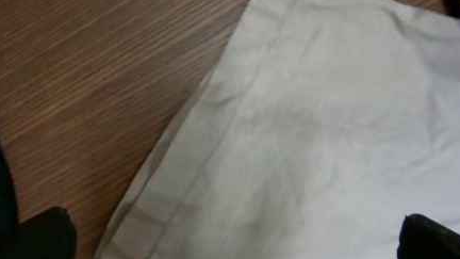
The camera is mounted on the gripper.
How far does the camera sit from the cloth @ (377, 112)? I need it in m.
0.252
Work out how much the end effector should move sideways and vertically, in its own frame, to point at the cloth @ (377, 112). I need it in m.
right 0.102, then down 0.044
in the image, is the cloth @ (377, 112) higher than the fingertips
yes
